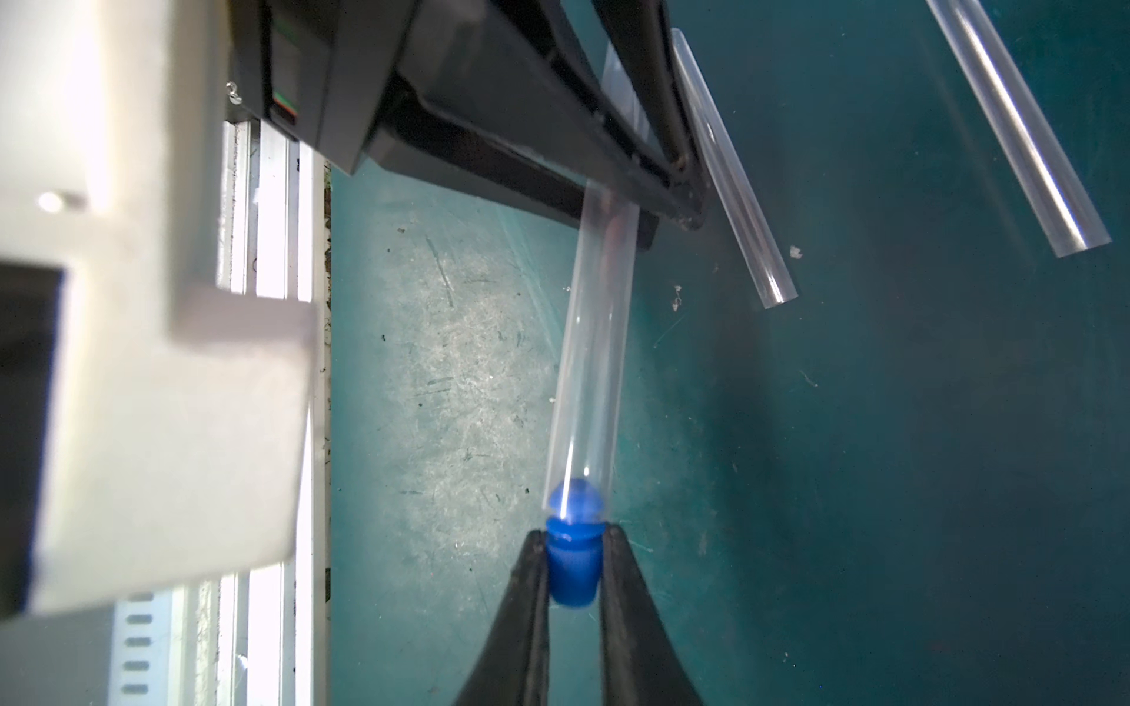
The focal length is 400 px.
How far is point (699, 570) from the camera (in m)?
0.185
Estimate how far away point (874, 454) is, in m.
0.181
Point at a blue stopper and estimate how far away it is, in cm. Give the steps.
Location: (571, 535)
Edge pixels: (546, 540), (602, 545)
Size in pixels = sqrt((602 - 546)^2 + (545 - 540)^2) = 56 px
Actual size: about 1.2 cm
Distance = focal length * actual size / size in pixels = 400 * 1.2 / 56 = 8.6 cm
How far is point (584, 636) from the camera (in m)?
0.189
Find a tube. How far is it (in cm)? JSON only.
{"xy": [731, 182], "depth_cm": 20.9}
